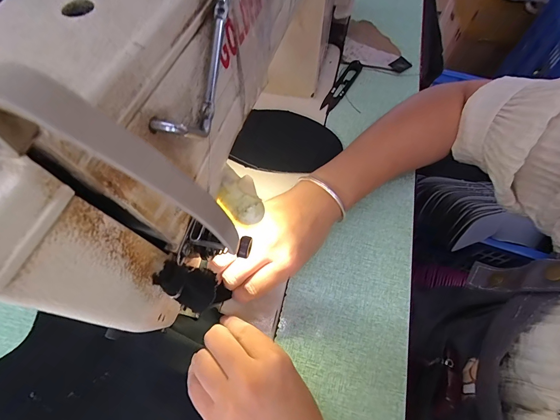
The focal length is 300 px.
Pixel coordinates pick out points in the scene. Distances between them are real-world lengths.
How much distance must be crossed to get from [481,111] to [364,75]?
183 millimetres

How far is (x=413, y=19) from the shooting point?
0.479 metres

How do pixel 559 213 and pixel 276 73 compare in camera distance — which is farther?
pixel 276 73

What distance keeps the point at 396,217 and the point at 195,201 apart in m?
0.279

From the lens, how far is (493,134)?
0.266m

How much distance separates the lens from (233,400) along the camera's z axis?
190 mm

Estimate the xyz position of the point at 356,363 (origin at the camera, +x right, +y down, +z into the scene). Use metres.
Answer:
(0.066, 0.133, 0.258)

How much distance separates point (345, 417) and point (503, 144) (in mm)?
262

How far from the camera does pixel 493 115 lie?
0.269 meters

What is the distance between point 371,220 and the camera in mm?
320

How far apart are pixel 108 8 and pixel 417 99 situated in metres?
0.292

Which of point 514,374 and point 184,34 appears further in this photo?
point 514,374

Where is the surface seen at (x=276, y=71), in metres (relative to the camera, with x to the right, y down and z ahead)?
(-0.004, -0.169, 0.365)

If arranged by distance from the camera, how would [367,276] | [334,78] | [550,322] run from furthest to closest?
[334,78] → [367,276] → [550,322]

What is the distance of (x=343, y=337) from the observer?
0.268m

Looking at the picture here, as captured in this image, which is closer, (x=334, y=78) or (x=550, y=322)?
(x=550, y=322)

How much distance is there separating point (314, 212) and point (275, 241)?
0.153 ft

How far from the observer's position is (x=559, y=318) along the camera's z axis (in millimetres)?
213

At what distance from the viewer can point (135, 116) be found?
10.5 centimetres

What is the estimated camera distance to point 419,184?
0.500 metres

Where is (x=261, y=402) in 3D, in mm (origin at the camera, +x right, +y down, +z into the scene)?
(-11, 121, 188)

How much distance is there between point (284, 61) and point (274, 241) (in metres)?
0.233

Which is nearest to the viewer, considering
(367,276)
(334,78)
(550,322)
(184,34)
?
(184,34)
